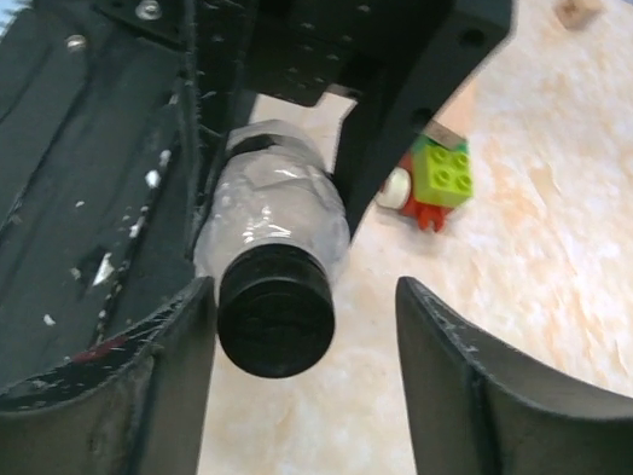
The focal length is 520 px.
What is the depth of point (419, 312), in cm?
12.0
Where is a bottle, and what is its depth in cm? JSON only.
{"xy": [273, 243], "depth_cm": 14.7}
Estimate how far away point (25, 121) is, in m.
0.29
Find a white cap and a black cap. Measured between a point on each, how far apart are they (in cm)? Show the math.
White cap: at (398, 192), depth ~ 34.5 cm
Black cap: at (277, 312), depth ~ 12.8 cm
Offset across the image ~ 7.3 cm
Depth offset = 34.5 - 12.8 = 21.7 cm
Straight-line distance = sqrt(offset across the image**2 + depth offset**2) = sqrt(7.3**2 + 21.7**2) = 22.9 cm
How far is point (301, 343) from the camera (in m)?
0.13
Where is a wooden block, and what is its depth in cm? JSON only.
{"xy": [579, 7], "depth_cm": 53.0}
